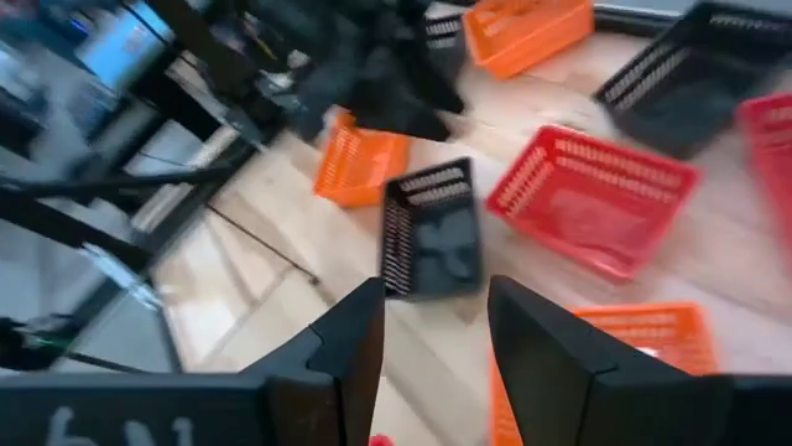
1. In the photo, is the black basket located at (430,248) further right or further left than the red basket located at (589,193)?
left
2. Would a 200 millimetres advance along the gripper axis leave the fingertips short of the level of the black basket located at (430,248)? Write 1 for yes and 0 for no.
1
